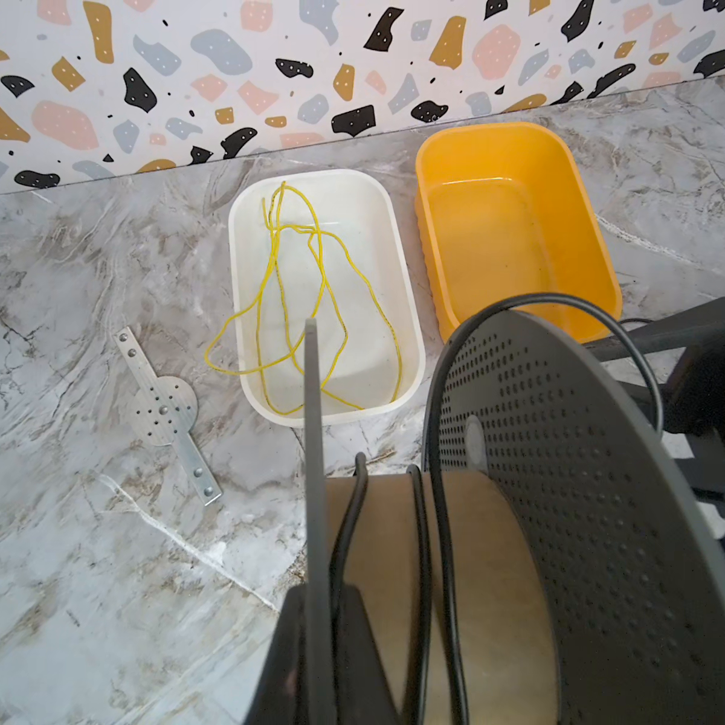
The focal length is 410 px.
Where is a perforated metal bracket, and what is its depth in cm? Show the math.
Location: (164, 414)
Edges: (132, 425), (197, 408)
Size in pixels = sqrt((197 - 132)^2 + (425 - 408)^2) = 67 px
Real size: about 6.5 cm
Distance = focal length * real size / size in pixels = 410 * 6.5 / 67 = 39.8 cm
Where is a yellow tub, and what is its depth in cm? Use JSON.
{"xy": [511, 235], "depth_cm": 46.7}
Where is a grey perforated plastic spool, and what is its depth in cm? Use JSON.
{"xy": [660, 655], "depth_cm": 7.3}
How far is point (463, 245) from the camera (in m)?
0.460
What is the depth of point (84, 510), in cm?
38.2
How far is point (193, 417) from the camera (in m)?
0.402
